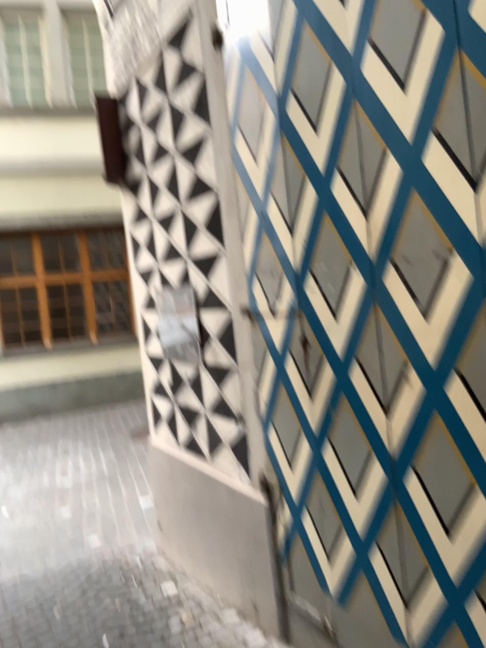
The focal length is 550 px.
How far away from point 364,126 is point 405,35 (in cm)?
25

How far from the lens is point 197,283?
2.69 meters

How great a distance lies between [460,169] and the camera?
1.32 meters

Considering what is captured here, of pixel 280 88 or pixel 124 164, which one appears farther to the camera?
pixel 124 164

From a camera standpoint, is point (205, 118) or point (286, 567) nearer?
point (286, 567)

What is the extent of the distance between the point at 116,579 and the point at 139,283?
178 centimetres

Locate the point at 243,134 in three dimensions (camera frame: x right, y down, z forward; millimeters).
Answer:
(-4, -742, 2160)

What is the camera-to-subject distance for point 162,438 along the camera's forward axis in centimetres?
328

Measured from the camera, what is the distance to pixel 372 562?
178 centimetres

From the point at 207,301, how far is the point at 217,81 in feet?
3.17

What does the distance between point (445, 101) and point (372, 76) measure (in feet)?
0.90

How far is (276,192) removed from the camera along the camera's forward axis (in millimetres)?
2008

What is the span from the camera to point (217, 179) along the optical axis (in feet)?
7.86

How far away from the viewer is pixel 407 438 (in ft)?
5.22

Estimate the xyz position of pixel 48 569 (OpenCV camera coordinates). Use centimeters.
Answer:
(-126, 160, 353)

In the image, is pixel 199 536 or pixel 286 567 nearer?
pixel 286 567

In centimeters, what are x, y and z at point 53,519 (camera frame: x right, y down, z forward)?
(-151, 156, 433)

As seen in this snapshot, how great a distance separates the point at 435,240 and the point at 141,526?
3321mm

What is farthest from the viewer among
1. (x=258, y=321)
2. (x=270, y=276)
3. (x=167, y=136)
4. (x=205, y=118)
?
(x=167, y=136)

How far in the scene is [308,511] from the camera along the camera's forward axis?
2084 millimetres

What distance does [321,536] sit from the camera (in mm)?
2023

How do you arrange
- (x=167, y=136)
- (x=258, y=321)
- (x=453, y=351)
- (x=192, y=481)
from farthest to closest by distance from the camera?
1. (x=192, y=481)
2. (x=167, y=136)
3. (x=258, y=321)
4. (x=453, y=351)

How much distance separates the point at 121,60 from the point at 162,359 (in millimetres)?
1807
